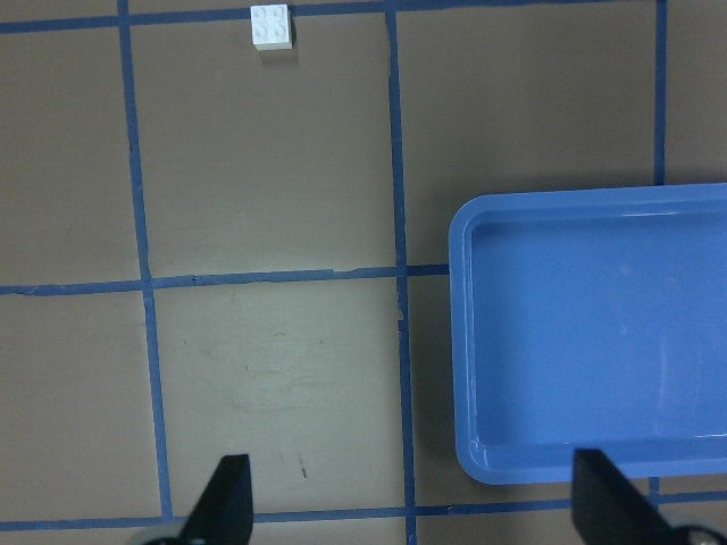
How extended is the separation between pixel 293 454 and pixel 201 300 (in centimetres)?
17.5

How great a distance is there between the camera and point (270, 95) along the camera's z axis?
0.48 meters

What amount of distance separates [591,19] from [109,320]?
52.6 cm

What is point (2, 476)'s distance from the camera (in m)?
0.52

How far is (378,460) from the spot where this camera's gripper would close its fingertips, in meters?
0.38

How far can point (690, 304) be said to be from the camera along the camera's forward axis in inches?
19.54

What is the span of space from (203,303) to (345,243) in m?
0.15

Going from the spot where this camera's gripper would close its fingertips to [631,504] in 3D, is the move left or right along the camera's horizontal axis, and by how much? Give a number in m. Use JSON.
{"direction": "right", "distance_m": 0.045}

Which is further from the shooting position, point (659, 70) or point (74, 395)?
point (74, 395)

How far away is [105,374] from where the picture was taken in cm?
50.9

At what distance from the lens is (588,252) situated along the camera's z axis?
1.617ft

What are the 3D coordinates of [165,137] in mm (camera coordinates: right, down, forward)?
(-186, -126, 486)

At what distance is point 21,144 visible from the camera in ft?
1.60

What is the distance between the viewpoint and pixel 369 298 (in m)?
0.50

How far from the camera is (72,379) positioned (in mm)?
510

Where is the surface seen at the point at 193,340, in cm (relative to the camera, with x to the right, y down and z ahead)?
(-16.6, 6.3, 50.5)

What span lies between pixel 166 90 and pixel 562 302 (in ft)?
1.37

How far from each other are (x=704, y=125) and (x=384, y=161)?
11.63 inches

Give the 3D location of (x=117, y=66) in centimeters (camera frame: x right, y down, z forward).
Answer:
(-22.7, -19.0, 48.0)

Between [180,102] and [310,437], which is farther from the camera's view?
[310,437]

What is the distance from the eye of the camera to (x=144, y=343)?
0.51 m

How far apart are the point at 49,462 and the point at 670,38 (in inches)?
28.06

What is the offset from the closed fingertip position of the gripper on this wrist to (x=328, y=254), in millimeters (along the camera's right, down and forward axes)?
(-48, -76, 336)

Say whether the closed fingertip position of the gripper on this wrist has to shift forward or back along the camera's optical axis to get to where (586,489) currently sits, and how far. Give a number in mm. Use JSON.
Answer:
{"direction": "back", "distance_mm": 25}
